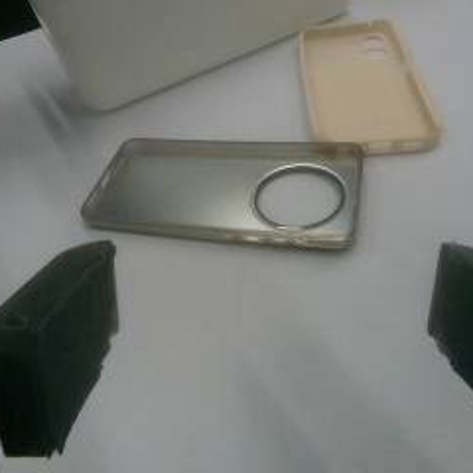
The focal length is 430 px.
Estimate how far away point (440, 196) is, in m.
0.24
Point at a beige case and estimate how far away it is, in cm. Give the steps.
Position in the image: (369, 103)
Opposite edges: (305, 95), (421, 83)
Span in pixels = sqrt((421 - 305)**2 + (95 - 83)**2) = 117 px
Physical span ~ 8.3 cm
Distance = focal length * physical span / span in pixels = 430 * 8.3 / 117 = 30.5 cm
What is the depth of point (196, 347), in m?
0.20
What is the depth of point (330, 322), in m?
0.20
